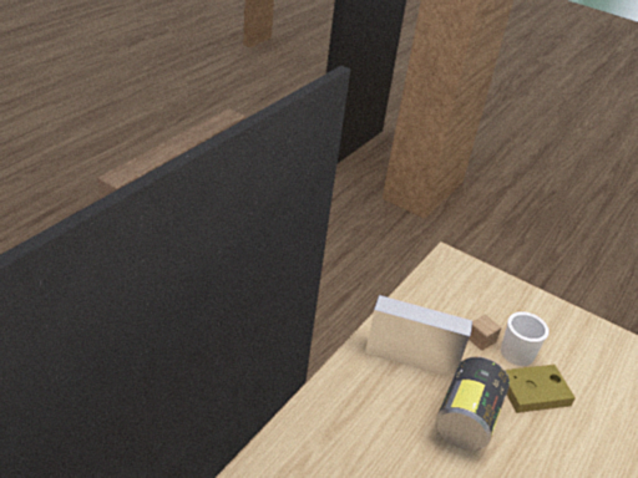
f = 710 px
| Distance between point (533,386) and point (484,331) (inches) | 4 inches |
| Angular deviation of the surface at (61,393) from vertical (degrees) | 0 degrees |
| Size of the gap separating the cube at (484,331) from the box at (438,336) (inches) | 2 inches |
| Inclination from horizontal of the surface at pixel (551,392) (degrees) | 0 degrees |
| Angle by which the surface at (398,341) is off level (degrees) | 90 degrees |
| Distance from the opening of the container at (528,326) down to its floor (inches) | 2 inches |
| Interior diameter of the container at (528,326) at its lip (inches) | 2 inches |
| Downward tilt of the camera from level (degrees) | 38 degrees |
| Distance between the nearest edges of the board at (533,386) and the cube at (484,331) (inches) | 2 inches |
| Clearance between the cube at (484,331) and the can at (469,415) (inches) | 3 inches |
